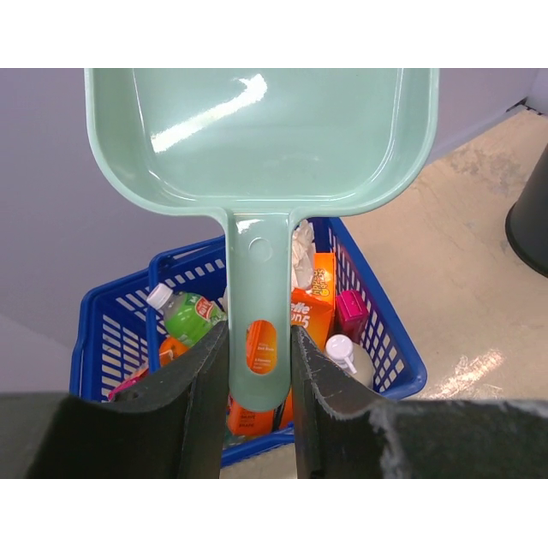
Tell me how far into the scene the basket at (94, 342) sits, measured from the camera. 17.9 inches
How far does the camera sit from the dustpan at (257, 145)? 6.0 inches
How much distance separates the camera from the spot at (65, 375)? 24.3 inches
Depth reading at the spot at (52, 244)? 20.2 inches
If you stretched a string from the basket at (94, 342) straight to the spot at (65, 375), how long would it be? 9.5 inches
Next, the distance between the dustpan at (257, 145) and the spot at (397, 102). 2.5 inches
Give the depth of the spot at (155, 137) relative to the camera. 6.0 inches
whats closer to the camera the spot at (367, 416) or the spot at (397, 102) The spot at (367, 416)
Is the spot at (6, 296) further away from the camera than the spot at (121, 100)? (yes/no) Yes
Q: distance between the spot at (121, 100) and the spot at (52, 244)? 18.3 inches
